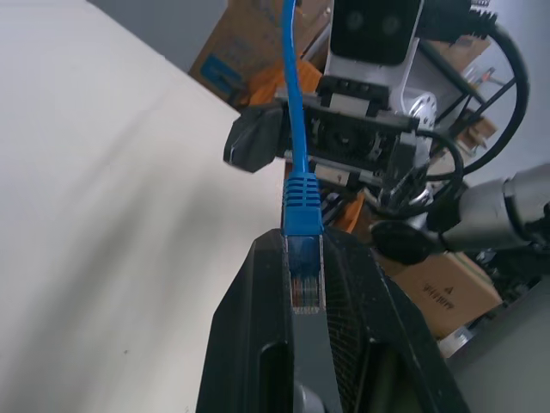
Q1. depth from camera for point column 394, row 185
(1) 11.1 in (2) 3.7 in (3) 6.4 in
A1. (3) 6.4 in

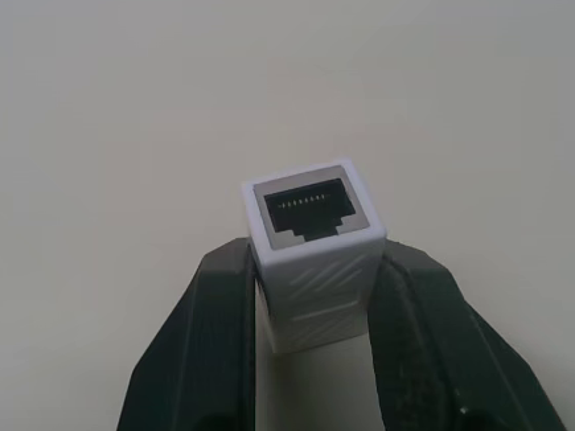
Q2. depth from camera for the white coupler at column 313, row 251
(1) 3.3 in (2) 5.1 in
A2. (1) 3.3 in

